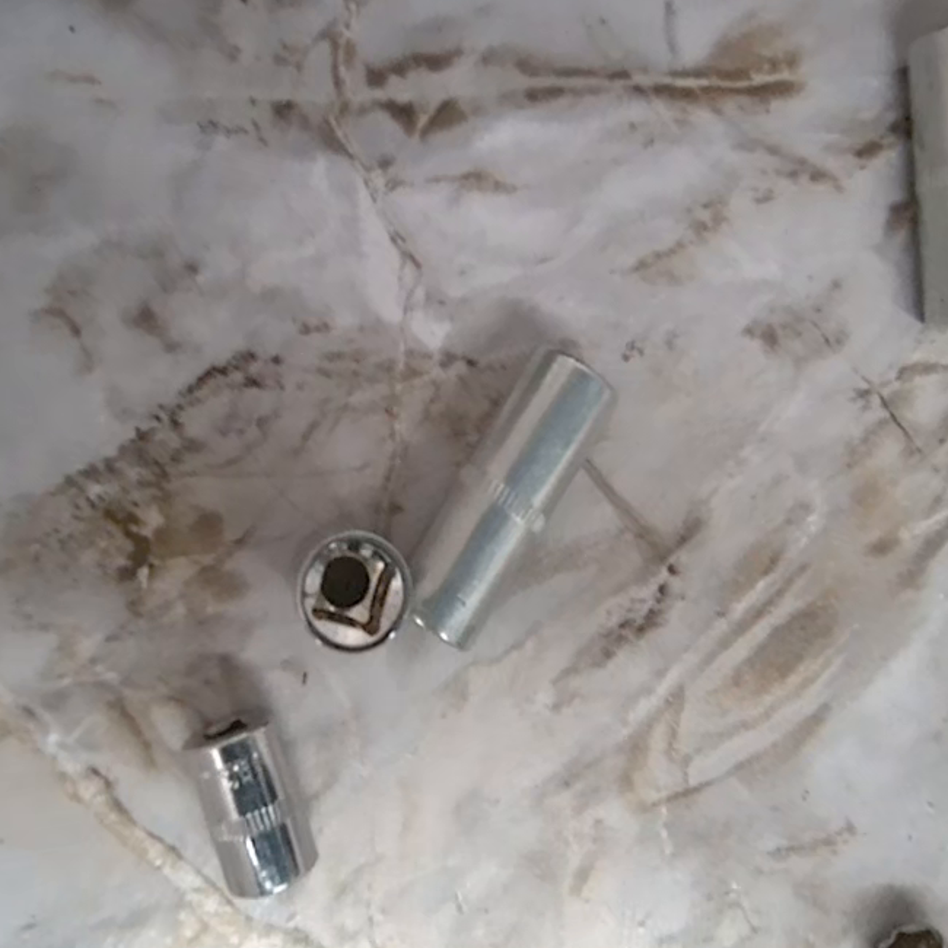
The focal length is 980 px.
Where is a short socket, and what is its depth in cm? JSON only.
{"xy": [255, 816], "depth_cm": 15.4}
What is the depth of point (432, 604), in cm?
15.7
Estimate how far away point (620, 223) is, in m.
0.172
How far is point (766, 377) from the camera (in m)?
0.180
